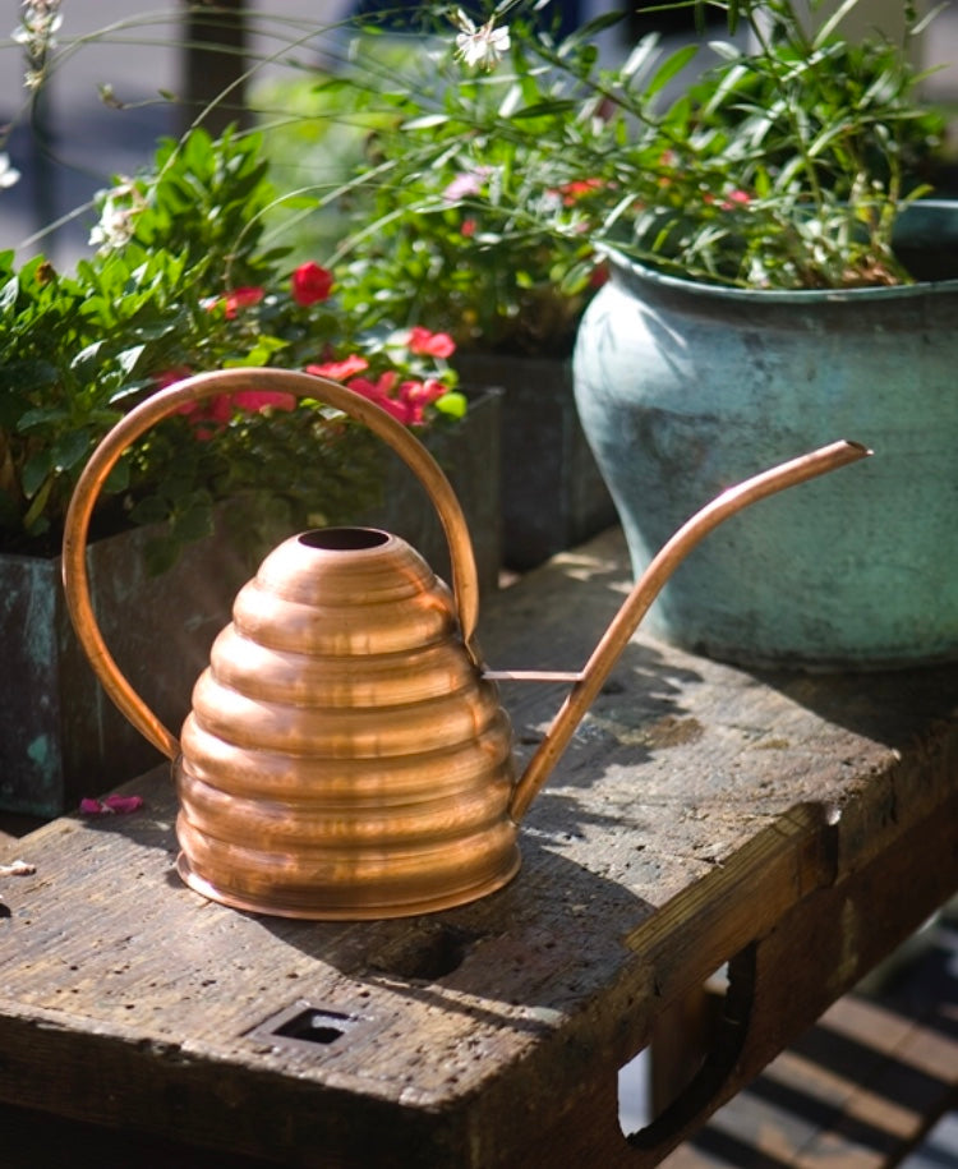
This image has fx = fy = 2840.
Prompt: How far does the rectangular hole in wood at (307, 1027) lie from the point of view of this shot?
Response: 1.32 meters

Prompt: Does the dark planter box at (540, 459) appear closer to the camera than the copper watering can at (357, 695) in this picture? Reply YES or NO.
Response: NO

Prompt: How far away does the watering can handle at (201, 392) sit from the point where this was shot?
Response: 1.36 meters

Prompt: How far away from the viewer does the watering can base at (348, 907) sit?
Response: 1.41 meters

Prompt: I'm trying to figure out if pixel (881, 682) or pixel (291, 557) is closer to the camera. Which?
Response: pixel (291, 557)

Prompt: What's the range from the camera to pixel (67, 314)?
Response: 1.56 meters

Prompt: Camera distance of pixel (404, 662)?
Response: 1.39 meters

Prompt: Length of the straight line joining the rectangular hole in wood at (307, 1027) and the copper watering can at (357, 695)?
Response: 0.16 meters

